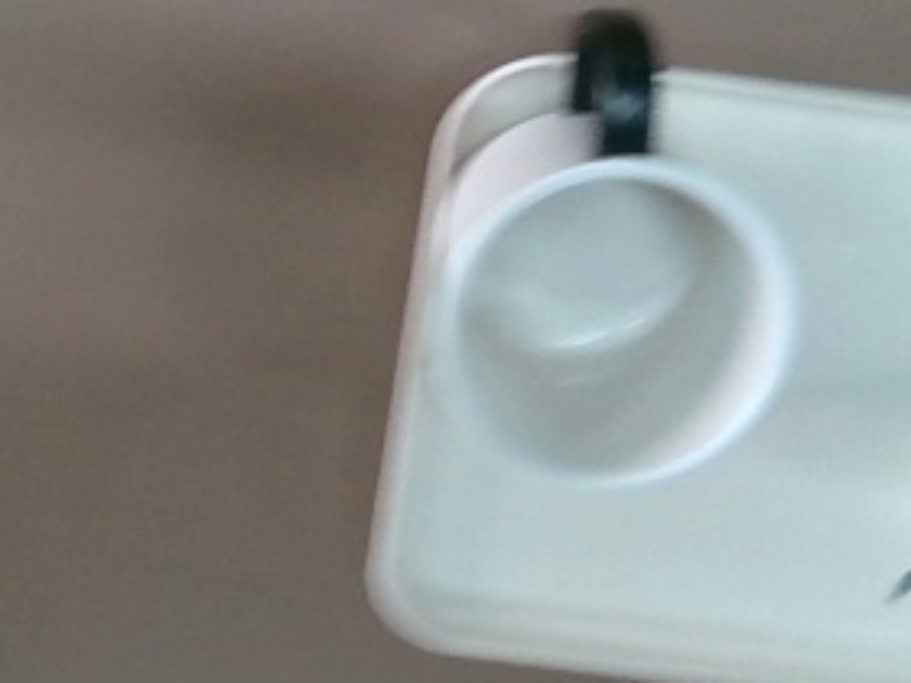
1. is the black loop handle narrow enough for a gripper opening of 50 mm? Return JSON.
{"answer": true}
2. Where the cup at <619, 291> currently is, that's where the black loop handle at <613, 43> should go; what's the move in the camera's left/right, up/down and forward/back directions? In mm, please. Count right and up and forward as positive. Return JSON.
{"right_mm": 22, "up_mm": -67, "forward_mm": 85}
